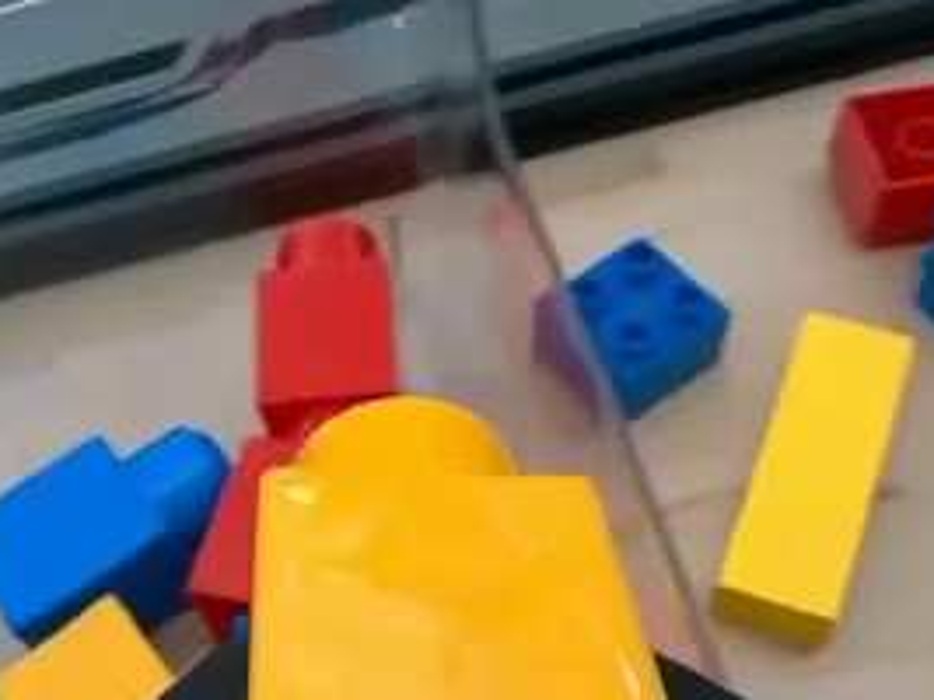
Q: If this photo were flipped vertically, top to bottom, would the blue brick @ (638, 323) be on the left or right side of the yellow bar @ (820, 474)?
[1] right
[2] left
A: [2] left
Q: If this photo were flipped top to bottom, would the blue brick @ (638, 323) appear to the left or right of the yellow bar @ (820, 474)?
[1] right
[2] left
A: [2] left
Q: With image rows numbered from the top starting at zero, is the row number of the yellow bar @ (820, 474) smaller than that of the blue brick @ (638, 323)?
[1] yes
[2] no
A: [2] no
